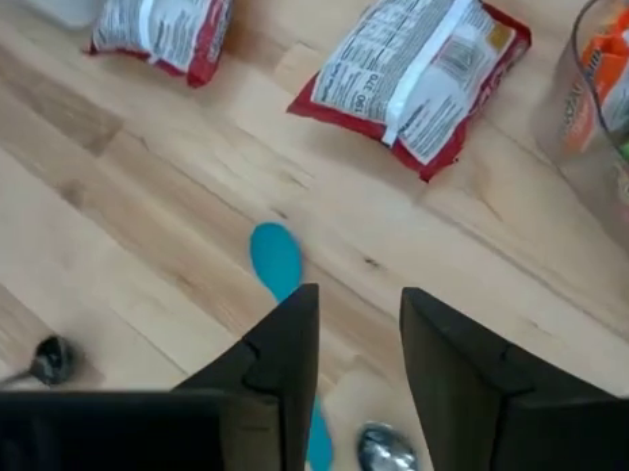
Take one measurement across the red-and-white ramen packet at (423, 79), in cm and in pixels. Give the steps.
Physical size ≈ 9.7 cm
Opposite edges: (352, 33), (476, 114)
Apparent size = √((476 - 352)² + (114 - 33)²) = 148 px
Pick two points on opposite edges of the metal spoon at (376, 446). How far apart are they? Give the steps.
Physical size ≈ 3.6 cm
Opposite edges: (357, 446), (411, 446)
Apparent size = 411 - 357 = 54 px
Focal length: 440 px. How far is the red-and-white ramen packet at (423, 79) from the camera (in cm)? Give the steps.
Distance = focal length × physical size / apparent size = 440 × 9.7 / 148 = 28.8 cm
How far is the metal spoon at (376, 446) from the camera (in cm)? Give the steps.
Distance = focal length × physical size / apparent size = 440 × 3.6 / 54 = 29.3 cm
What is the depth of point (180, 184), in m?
0.349
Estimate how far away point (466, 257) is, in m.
0.308
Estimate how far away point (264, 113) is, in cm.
34.5
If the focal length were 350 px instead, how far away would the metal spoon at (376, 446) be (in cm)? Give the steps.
Distance = focal length × physical size / apparent size = 350 × 3.6 / 54 = 23.3 cm
